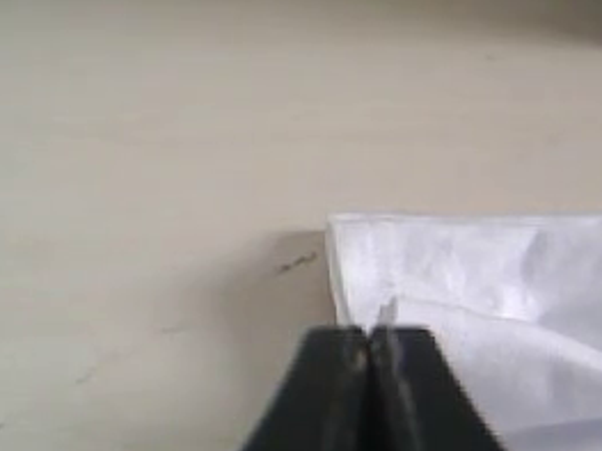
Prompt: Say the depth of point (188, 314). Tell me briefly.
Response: 37.6 centimetres, roughly.

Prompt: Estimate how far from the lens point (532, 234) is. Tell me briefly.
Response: 39.8 centimetres from the camera.

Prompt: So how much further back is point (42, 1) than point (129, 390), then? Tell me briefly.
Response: By about 18.7 centimetres.

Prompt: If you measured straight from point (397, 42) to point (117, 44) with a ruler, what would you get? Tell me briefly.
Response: Just about 12.6 centimetres.

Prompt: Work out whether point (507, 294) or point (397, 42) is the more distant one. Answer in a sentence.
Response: It would be point (397, 42).

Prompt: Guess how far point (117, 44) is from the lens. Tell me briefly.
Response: Approximately 50.7 centimetres.

